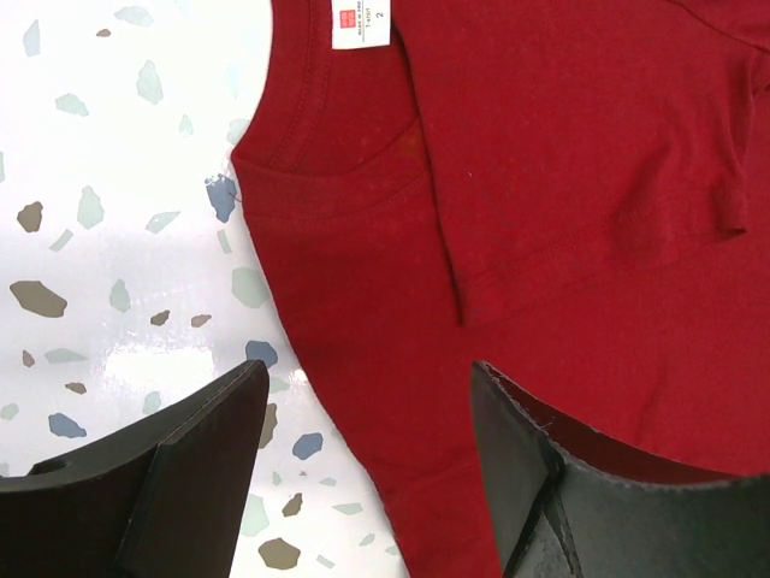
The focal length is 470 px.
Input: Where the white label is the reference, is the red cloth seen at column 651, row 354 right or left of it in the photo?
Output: Right
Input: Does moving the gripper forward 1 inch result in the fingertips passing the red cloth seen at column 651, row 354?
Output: Nope
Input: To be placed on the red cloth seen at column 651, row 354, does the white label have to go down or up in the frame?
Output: Down
